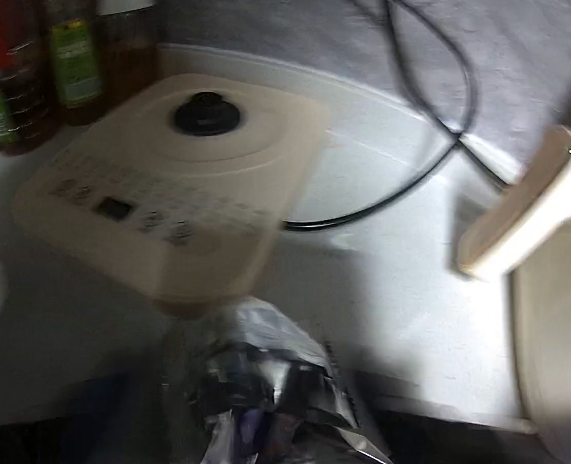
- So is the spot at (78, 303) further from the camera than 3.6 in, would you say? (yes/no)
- Yes
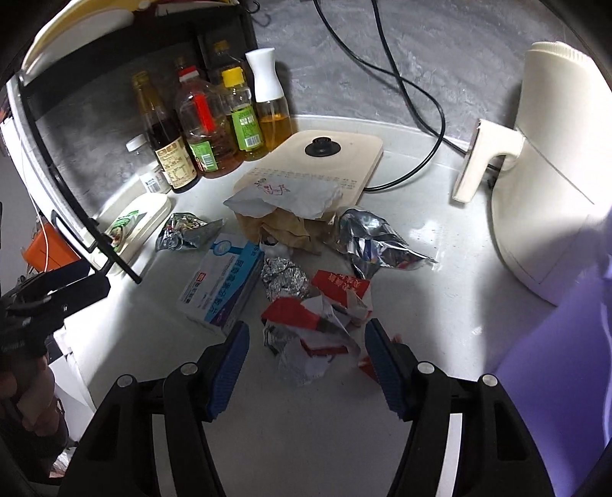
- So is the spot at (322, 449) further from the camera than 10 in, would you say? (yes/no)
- No
